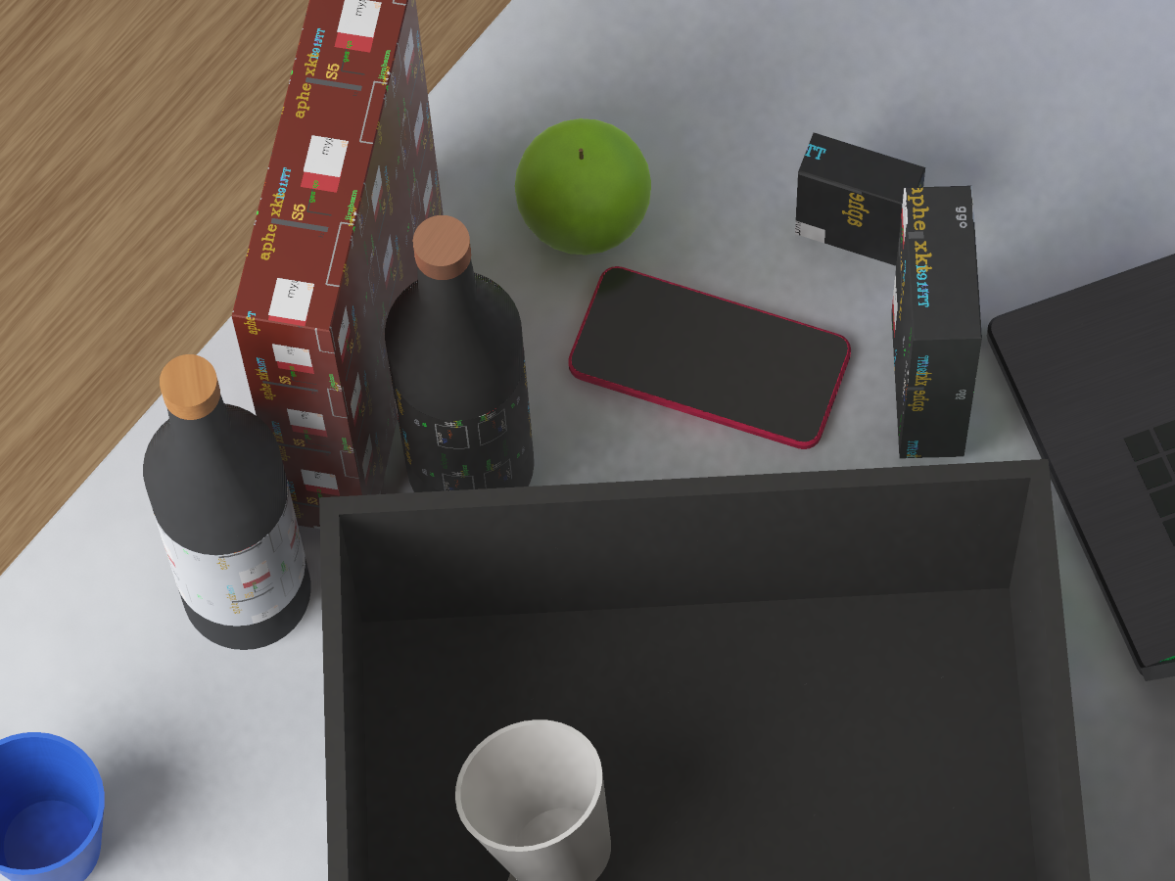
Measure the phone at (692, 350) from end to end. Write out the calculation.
True size ~ 15.8 cm
Edges: (585, 317), (835, 396)
Apparent size = sqrt((835 - 585)**2 + (396 - 317)**2) = 262 px
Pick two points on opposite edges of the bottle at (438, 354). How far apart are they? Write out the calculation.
True size ~ 7.4 cm
Edges: (389, 360), (523, 346)
Apparent size = sqrt((523 - 389)**2 + (360 - 346)**2) = 135 px
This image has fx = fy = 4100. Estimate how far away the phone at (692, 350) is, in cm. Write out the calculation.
Distance from the camera = focal length * true size / apparent size = 4100 * 15.8 / 262 = 247.3 cm
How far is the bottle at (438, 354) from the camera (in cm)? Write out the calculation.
Distance from the camera = focal length * true size / apparent size = 4100 * 7.4 / 135 = 224.7 cm
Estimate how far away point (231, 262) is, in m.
3.416
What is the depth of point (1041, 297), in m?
2.473
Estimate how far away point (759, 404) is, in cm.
244.0
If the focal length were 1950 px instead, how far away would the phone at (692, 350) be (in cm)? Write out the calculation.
Distance from the camera = focal length * true size / apparent size = 1950 * 15.8 / 262 = 117.6 cm
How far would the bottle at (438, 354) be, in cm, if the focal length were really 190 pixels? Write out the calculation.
Distance from the camera = focal length * true size / apparent size = 190 * 7.4 / 135 = 10.4 cm
